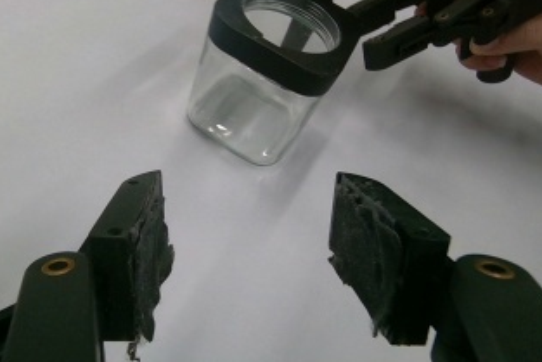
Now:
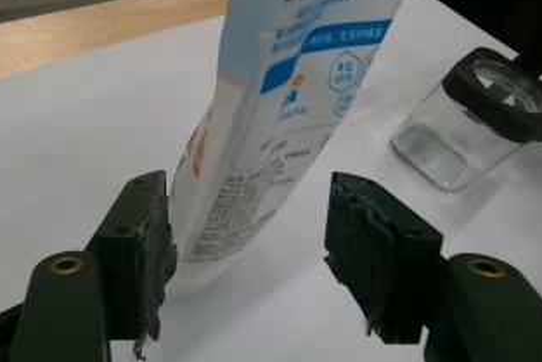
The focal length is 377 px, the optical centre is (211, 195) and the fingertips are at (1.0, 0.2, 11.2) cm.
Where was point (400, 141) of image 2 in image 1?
[202, 110]
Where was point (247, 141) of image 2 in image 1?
out of view
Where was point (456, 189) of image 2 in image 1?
[273, 160]
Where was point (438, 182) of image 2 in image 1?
[252, 156]
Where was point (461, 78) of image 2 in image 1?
[224, 24]
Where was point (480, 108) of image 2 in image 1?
[258, 59]
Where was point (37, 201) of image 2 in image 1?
out of view
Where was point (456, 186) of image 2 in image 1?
[274, 155]
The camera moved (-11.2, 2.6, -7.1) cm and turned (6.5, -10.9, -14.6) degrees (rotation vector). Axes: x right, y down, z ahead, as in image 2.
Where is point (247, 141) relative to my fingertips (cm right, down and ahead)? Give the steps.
Match in image 1: out of view, so can't triangulate
Depth ≈ 11.3 cm
Right of the camera = (x - centre x) · depth / focal length = (247 - 211) · 11.3 / 377 = 1.1 cm
Down from the camera = (y - centre y) · depth / focal length = (141 - 195) · 11.3 / 377 = -1.6 cm
From the fingertips = (right, down, depth) - fingertips = (1.1, -1.6, 11.3) - (1.0, 0.2, 11.2) = (0.1, -1.8, 0.1) cm
Between the fingers? maybe
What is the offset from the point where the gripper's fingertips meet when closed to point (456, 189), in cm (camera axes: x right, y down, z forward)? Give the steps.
Match in image 1: (273, 160)
Lens distortion: small
Without the rotation = (273, 160) rotated by (-6.5, 10.9, 14.6) degrees = (351, 229)
Shift in x = 351 - 456 = -105 px
Pixels from centre = 351 - 211 = 140 px
Depth = (focal length · move right - pixels from centre · move ahead) / shift = (377 · (-11.2) - 140 · (-7.1)) / (-105) = (-4222.4 - (-994)) / (-105) = -3228.4 / (-105) = 30.7 cm
Right of the camera ≈ 20.1 cm
Down from the camera ≈ -0.5 cm
From the fingertips = (right, down, depth) - fingertips = (20.1, -0.5, 30.7) - (1.0, 0.2, 11.2) = (19.1, -0.7, 19.5) cm
Between the fingers? no
